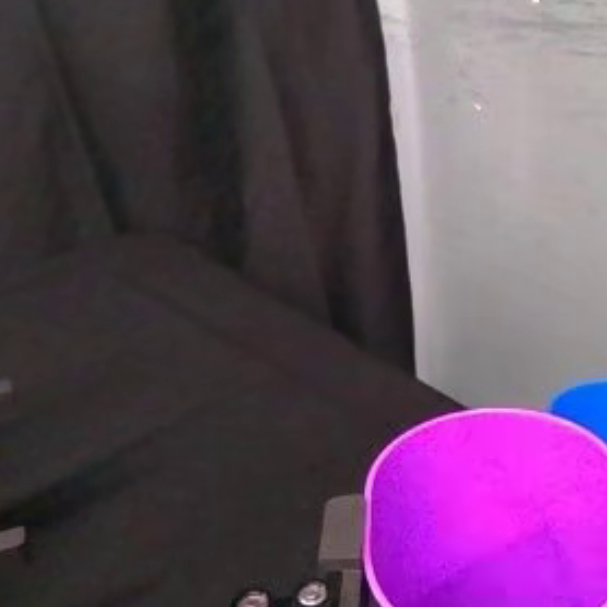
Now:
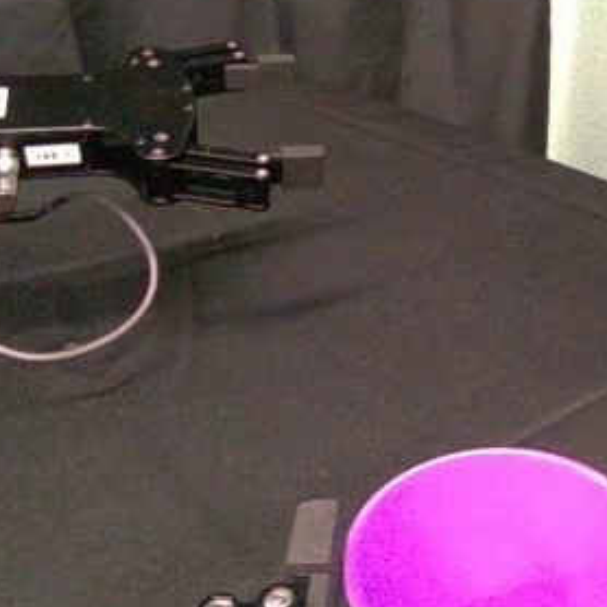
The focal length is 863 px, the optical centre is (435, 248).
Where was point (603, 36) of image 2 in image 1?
[450, 145]
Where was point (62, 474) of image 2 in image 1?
out of view
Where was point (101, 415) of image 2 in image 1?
out of view
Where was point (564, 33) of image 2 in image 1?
[412, 141]
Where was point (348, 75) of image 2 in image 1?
[184, 214]
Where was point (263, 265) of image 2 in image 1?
[34, 560]
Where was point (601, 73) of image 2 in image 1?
[452, 181]
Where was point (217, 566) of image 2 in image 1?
out of view
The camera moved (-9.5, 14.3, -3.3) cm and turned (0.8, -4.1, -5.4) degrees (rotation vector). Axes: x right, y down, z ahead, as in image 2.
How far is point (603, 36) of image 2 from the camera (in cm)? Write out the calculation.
Same point in image 1: (450, 145)
Lens distortion: small
Corrected for the turn = (450, 145) rotated by (-0.8, 4.1, 5.4) degrees = (521, 162)
Parallax in y = 162 - 36 = 126 px
Pixels from centre = 162 - 248 = -86 px
Depth = (focal length * move down - pixels from centre * move ahead) / parallax = (863 * 14.3 - (-86) * (-3.3)) / 126 = (12340.9 - 283.8) / 126 = 12057.1 / 126 = 95.7 cm
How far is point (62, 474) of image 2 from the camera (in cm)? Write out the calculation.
Same point in image 1: out of view, so can't triangulate
Depth ≈ 32.8 cm
